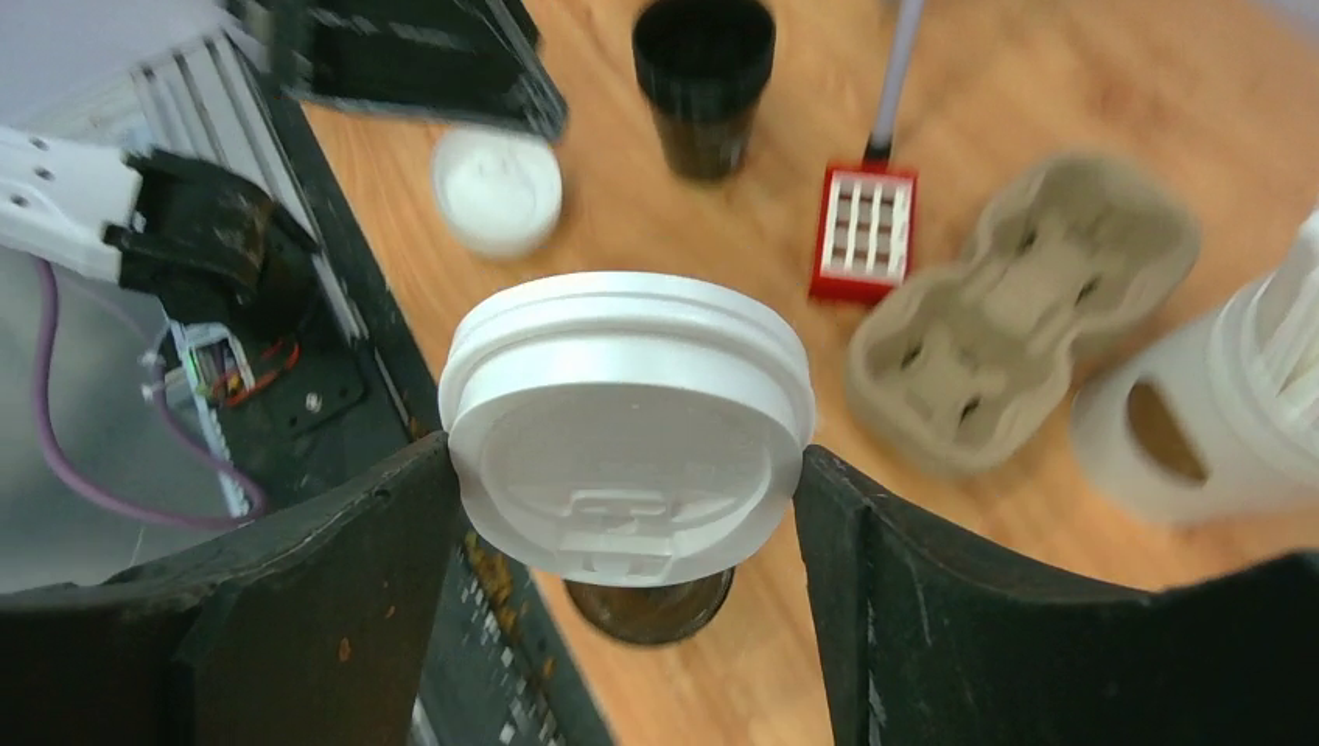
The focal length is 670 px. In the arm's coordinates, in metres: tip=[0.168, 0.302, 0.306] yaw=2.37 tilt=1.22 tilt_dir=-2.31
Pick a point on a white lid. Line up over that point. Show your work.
White lid: pixel (629, 400)
Spot straight below the gripper: (626, 449)
Offset right in the picture ≈ 0.005 m
Offset up in the picture ≈ 0.001 m
Picture right, in the arm's axes = (cos(yaw), sin(yaw)) = (cos(2.37), sin(2.37)) = (-0.717, 0.697)
Picture up, in the arm's axes = (-sin(yaw), cos(yaw)) = (-0.697, -0.717)
Move = offset right × picture right + offset up × picture up = 0.005 × (-0.717, 0.697) + 0.001 × (-0.697, -0.717) = (-0.004, 0.003) m
New position = tip + move = (0.168, 0.302) + (-0.004, 0.003) = (0.164, 0.305) m
Distance to move = √((-0.004)² + 0.003²) = 0.005 m
Already lined up (within 0.02 m)? 0.005 < 0.02, so yes
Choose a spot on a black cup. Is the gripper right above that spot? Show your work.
Black cup: pixel (702, 39)
Spot straight below the gripper: (626, 449)
Offset right in the picture ≈ 0.022 m
Offset up in the picture ≈ 0.332 m
Picture right, in the arm's axes = (cos(yaw), sin(yaw)) = (cos(2.37), sin(2.37)) = (-0.717, 0.697)
Picture up, in the arm's axes = (-sin(yaw), cos(yaw)) = (-0.697, -0.717)
Move = offset right × picture right + offset up × picture up = 0.022 × (-0.717, 0.697) + 0.332 × (-0.697, -0.717) = (-0.247, -0.223) m
New position = tip + move = (0.168, 0.302) + (-0.247, -0.223) = (-0.079, 0.079) m
Distance to move = √((-0.247)² + (-0.223)²) = 0.333 m
Lined up (within 0.02 m)? 0.333 ≥ 0.02, so no
